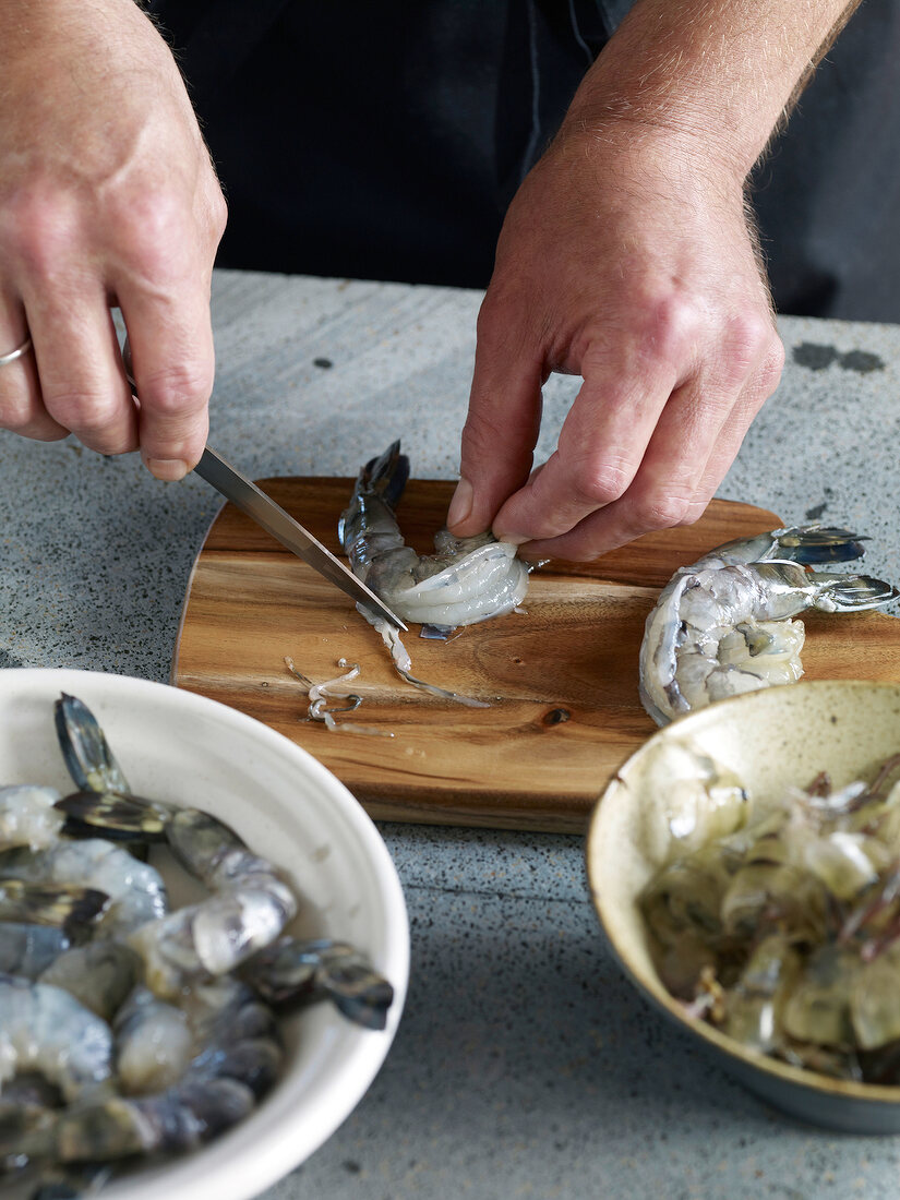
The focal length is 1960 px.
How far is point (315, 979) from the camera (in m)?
0.495
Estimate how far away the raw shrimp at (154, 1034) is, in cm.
48.9
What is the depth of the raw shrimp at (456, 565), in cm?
67.3
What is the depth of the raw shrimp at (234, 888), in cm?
50.3
